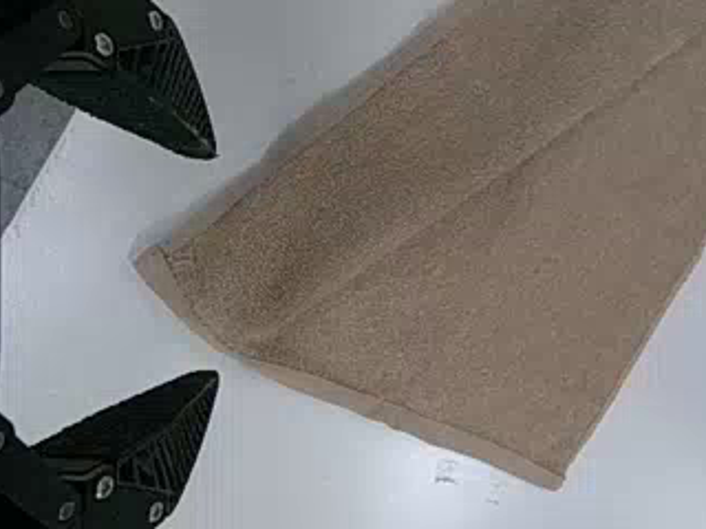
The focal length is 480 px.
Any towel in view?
yes

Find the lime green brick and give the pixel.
not visible

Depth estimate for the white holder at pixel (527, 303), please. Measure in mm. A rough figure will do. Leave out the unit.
not in this picture

